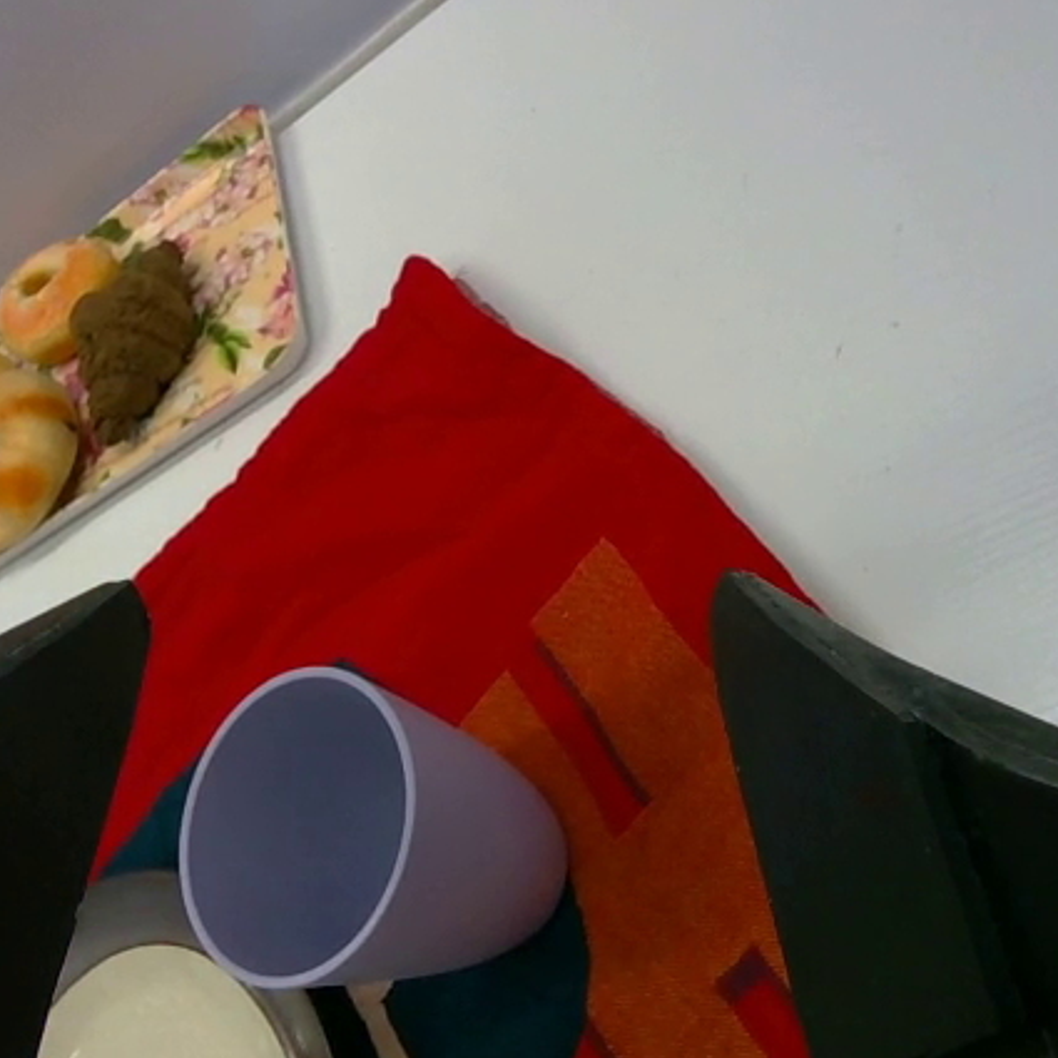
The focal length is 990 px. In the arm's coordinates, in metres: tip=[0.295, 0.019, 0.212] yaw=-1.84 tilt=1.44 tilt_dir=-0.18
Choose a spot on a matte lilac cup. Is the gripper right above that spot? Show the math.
Matte lilac cup: at (359, 842)
Where the gripper would land: (798, 811)
Error right in the image: about -0.120 m
Error up in the image: about -0.002 m
Image right, in the arm's axes = (cos(yaw), sin(yaw)) = (cos(-1.84), sin(-1.84)) = (-0.266, -0.964)
Image up, in the arm's axes = (-sin(yaw), cos(yaw)) = (0.964, -0.266)
Move = error right * image right + error up * image up = -0.120 * (-0.266, -0.964) + (-0.002) * (0.964, -0.266) = (0.030, 0.116) m
Target = tip + move = (0.295, 0.019) + (0.030, 0.116) = (0.325, 0.135) m
Distance to move = sqrt(0.030^2 + 0.116^2) = 0.120 m
Lined up (within 0.02 m)? 0.120 >= 0.02, so no
